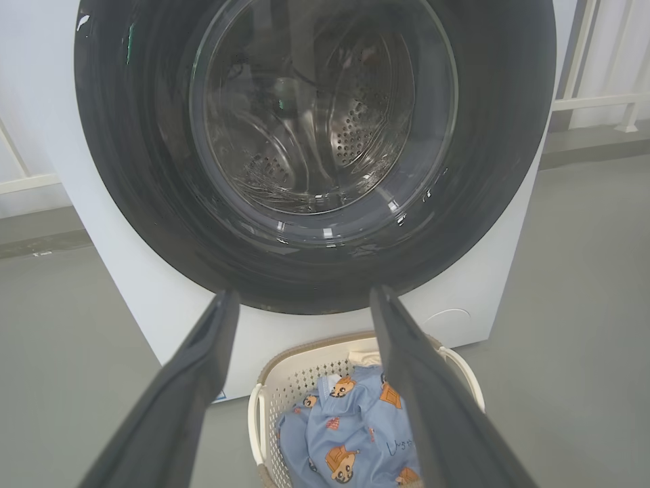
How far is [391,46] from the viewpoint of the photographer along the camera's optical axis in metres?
0.374

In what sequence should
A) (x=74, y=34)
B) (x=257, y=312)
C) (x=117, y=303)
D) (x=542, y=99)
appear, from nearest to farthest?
(x=74, y=34), (x=542, y=99), (x=257, y=312), (x=117, y=303)

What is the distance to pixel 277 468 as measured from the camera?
0.437 metres

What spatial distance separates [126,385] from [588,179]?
154.6 centimetres

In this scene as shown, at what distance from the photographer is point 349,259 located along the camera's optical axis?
0.436 m

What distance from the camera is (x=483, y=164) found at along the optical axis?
15.31 inches

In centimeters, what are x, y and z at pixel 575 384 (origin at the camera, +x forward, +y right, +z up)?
(58.1, 43.3, -24.3)

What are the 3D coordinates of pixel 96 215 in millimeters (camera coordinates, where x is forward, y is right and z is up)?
(363, -258, 32)

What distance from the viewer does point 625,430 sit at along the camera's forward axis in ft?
1.669

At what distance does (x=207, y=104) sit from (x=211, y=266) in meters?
0.183

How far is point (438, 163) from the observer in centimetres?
42.2

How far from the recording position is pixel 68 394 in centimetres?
62.4

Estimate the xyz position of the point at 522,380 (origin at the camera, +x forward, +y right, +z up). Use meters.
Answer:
(0.597, 0.347, -0.240)

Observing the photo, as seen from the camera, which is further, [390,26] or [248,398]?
[248,398]

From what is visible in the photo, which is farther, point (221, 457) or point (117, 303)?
point (117, 303)

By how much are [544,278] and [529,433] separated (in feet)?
1.337

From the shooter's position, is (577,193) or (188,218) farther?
(577,193)

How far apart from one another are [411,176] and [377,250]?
113 mm

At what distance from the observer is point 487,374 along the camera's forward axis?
2.009 feet

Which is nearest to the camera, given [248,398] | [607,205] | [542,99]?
[542,99]

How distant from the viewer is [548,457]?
492mm

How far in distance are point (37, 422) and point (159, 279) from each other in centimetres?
44.9

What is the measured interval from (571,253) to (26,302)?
1418mm
